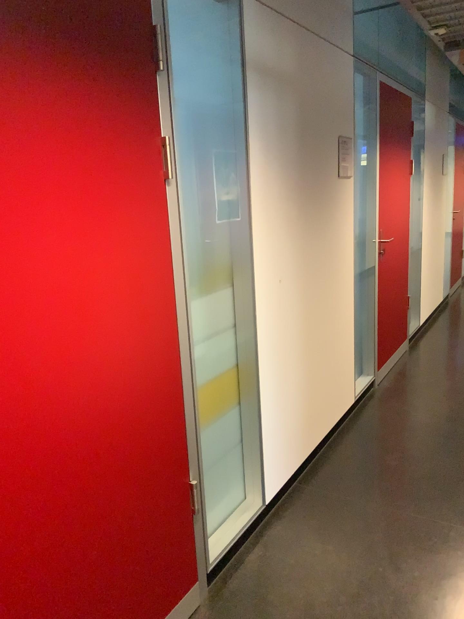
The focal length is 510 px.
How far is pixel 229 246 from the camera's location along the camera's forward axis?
2.06 meters

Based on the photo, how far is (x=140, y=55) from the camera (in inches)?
56.2

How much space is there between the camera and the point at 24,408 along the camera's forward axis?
1.17 metres

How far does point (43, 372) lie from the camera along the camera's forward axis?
3.99ft

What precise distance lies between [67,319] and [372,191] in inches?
104

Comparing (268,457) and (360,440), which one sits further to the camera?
(360,440)

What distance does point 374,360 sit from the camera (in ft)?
12.1

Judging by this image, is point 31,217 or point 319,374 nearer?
point 31,217

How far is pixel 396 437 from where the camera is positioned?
9.74 feet

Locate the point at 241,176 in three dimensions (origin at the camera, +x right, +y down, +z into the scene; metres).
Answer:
(0.04, -0.49, 2.00)

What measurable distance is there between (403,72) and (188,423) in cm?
321

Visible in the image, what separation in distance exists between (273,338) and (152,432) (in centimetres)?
83

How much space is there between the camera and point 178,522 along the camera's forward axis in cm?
174

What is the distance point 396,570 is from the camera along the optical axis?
1.95 m

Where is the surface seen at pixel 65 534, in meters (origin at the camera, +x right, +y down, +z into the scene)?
(-0.42, 0.59, 1.30)

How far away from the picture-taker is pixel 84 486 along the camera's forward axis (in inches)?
53.1

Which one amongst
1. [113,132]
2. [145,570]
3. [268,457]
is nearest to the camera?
[113,132]

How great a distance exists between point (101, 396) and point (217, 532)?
3.23ft

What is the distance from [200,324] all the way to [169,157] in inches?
26.4

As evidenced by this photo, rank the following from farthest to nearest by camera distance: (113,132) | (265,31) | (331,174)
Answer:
1. (331,174)
2. (265,31)
3. (113,132)

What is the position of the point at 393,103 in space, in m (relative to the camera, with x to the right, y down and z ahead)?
(1.18, -1.44, 3.71)

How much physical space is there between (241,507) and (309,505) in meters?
0.35

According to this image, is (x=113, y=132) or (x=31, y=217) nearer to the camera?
(x=31, y=217)
